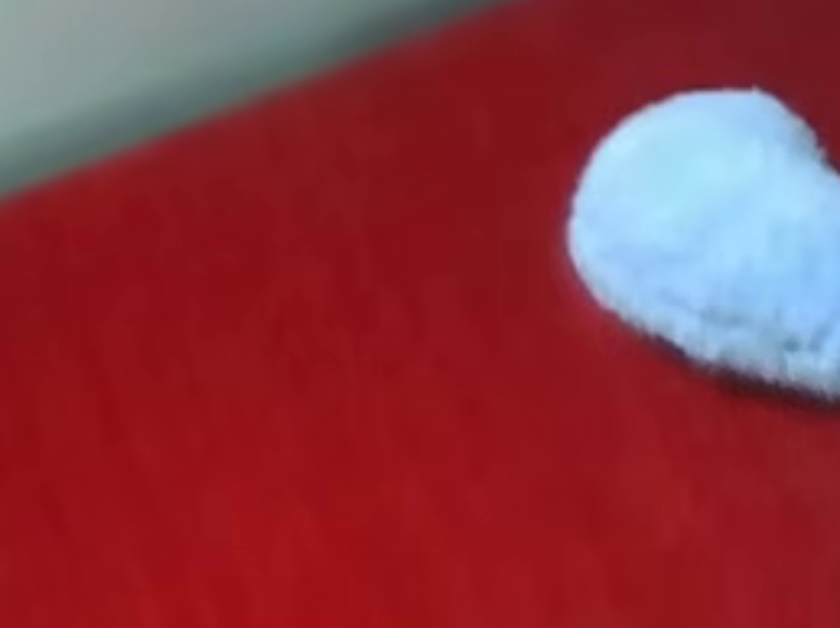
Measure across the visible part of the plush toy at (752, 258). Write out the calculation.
Physical span ≈ 5.9 cm
Edge pixels: (671, 342), (837, 172)
Span in pixels = √((837 − 671)² + (342 − 172)²) = 238 px
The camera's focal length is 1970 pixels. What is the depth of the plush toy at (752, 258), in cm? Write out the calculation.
Distance from the camera = focal length × physical span ÷ span in pixels = 1970 × 5.9 ÷ 238 = 48.8 cm
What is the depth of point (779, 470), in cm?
51.9
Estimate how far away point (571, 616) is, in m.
0.512
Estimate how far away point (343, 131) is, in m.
0.609
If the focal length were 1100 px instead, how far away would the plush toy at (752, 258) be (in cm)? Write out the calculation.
Distance from the camera = focal length × physical span ÷ span in pixels = 1100 × 5.9 ÷ 238 = 27.3 cm
